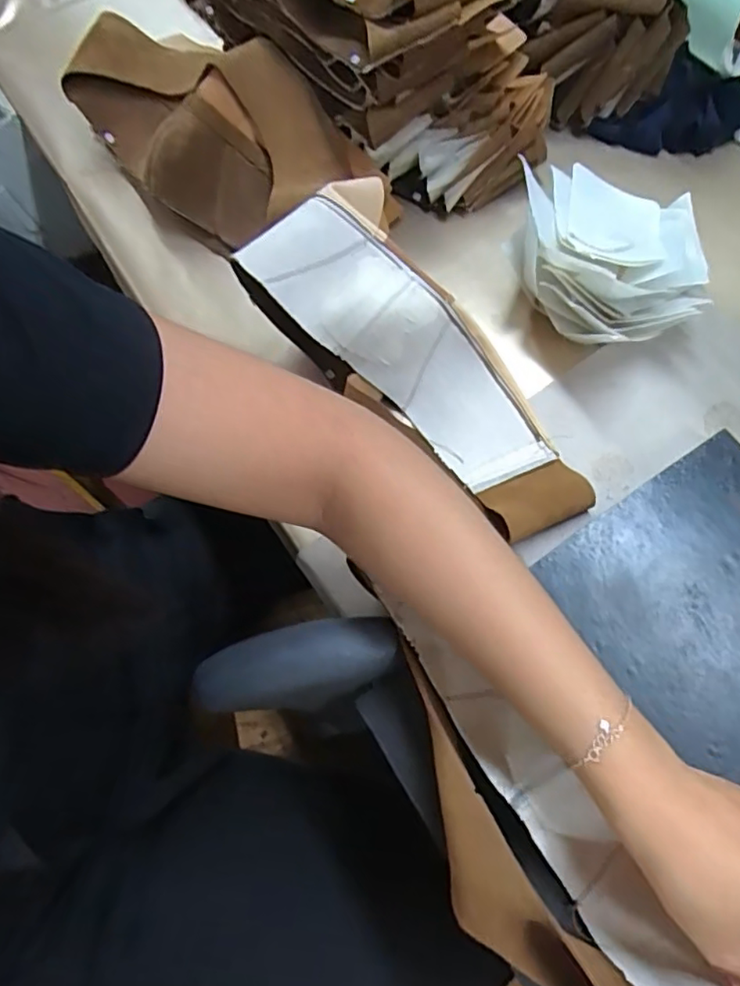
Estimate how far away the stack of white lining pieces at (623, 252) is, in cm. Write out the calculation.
Edge pixels: (512, 252), (703, 252)
Physical size ~ 14.4 cm
Size in pixels = 703 - 512 = 191 px
Focal length ~ 600 px
Distance = focal length * physical size / size in pixels = 600 * 14.4 / 191 = 45.2 cm
